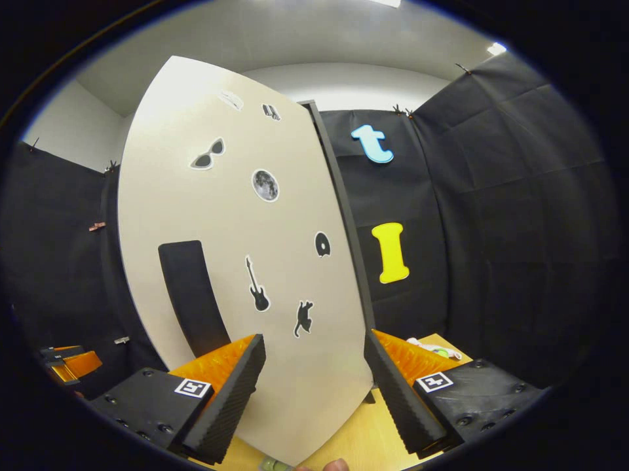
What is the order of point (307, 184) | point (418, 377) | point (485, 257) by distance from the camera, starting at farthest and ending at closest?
point (485, 257) → point (307, 184) → point (418, 377)

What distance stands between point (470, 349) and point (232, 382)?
1316 millimetres

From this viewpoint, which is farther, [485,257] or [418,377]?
[485,257]

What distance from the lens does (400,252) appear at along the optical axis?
97.5cm

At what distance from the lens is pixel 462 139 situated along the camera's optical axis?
2.430 ft

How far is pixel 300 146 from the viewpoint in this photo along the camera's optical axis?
1.104ft

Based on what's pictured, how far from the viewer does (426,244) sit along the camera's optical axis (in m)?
0.99

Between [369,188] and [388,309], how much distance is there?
68.8 centimetres

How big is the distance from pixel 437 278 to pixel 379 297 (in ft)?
1.18

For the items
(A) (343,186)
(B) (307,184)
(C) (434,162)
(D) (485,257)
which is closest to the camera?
(B) (307,184)

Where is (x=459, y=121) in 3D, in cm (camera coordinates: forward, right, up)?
(70.8, 72.4, 64.8)

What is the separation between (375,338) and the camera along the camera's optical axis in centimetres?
12.3

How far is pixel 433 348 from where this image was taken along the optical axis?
54.3 centimetres

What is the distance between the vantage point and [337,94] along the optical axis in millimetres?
1090

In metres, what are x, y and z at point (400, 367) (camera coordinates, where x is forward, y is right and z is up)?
(0.084, 0.046, -0.079)

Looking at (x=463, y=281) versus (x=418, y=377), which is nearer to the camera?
(x=418, y=377)

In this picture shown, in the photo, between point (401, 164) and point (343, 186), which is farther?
point (401, 164)

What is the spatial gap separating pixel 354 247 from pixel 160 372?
373 millimetres

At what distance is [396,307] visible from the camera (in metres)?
0.96

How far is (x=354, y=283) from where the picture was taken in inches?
15.17

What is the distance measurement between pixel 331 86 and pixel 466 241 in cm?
136.8

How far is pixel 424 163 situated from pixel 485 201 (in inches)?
18.20

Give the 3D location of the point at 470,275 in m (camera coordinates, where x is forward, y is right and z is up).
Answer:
(0.825, 0.783, -0.221)
